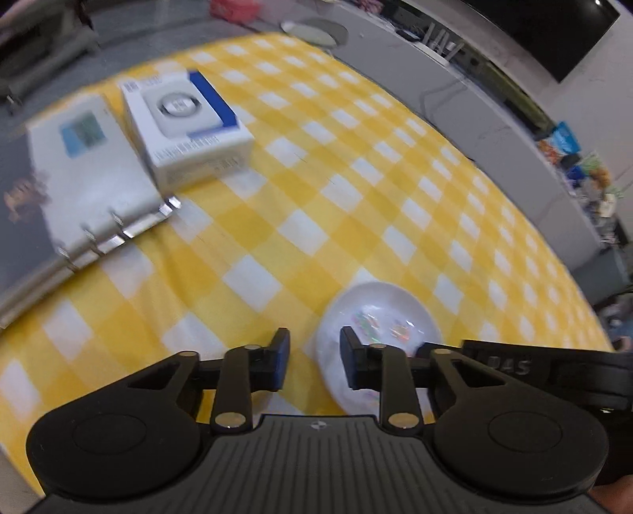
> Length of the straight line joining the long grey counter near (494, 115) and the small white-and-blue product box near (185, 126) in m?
1.500
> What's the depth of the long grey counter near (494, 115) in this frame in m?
1.129
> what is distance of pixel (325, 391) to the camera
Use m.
0.161
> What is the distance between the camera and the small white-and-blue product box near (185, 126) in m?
0.172
